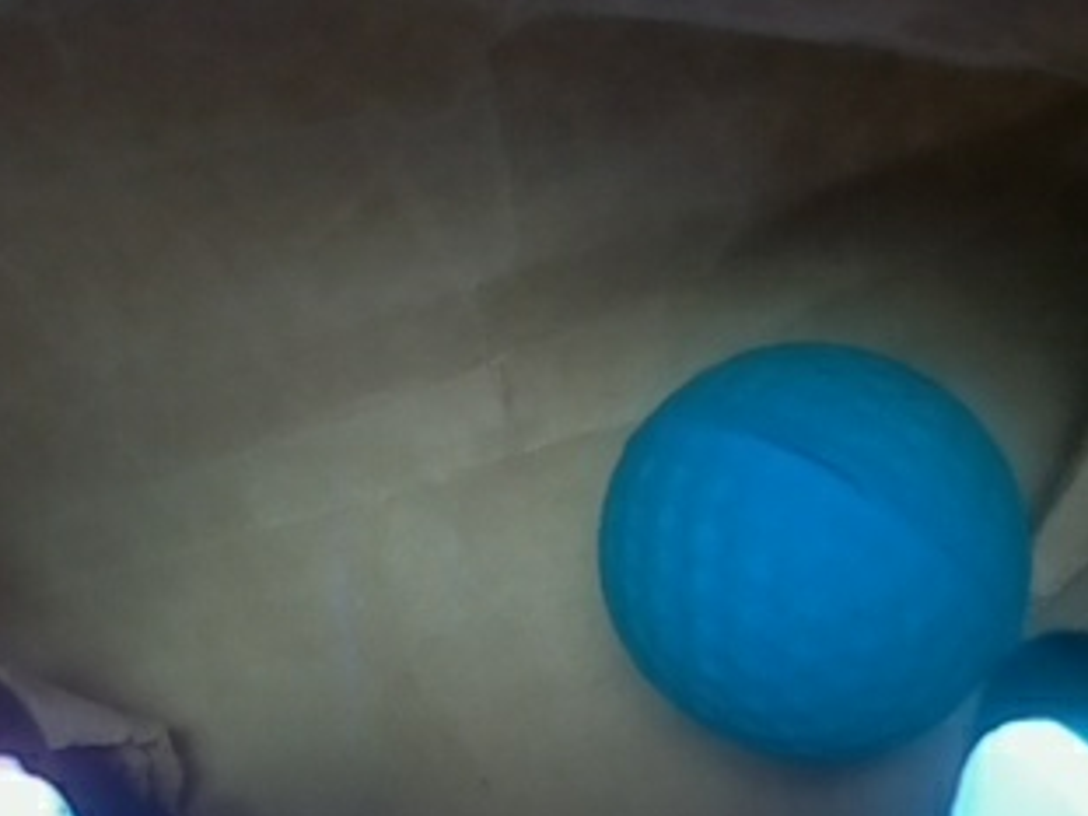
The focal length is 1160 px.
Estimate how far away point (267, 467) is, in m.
0.138
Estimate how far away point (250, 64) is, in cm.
10.5
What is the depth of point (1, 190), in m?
0.110
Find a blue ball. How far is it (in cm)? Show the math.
Position in the image: (813, 523)
Edges: (668, 696), (960, 404)
Size in pixels = √((960 − 668)² + (696 − 404)²) = 413 px
Physical size ≈ 3.8 cm
Distance from the camera = focal length × physical size / size in pixels = 1160 × 3.8 / 413 = 10.7 cm
